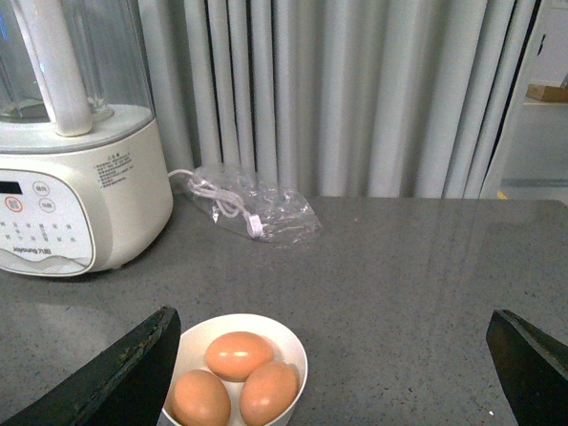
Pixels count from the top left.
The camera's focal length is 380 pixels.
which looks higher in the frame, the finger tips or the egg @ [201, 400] the finger tips
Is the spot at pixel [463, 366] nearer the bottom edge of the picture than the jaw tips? yes
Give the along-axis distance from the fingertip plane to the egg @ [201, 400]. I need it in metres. 0.105 m
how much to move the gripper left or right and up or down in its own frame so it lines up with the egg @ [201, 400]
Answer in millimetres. 79 mm to the left; 178 mm down
